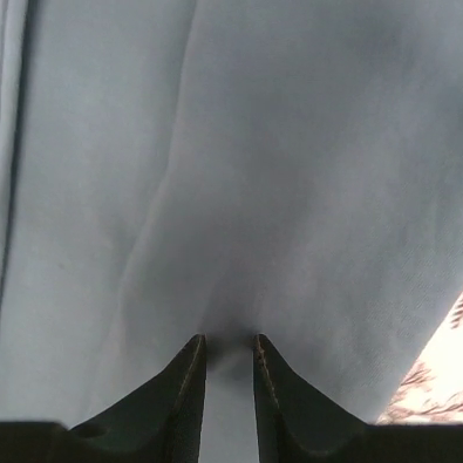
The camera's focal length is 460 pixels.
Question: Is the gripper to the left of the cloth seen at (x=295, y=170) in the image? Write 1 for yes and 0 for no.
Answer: 1

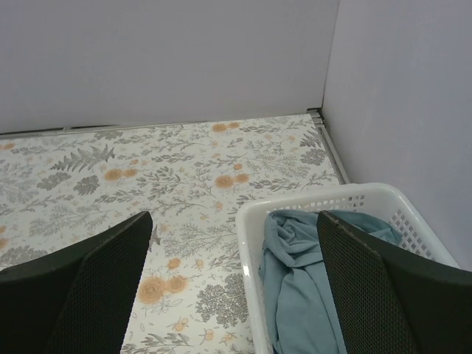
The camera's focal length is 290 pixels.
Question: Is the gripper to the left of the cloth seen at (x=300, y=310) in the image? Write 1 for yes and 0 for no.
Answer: 1

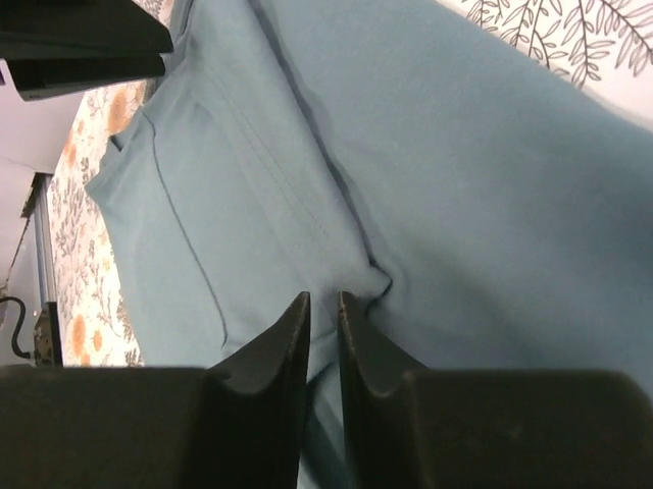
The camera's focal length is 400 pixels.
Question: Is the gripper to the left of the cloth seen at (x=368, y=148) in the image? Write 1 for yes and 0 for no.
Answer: 1

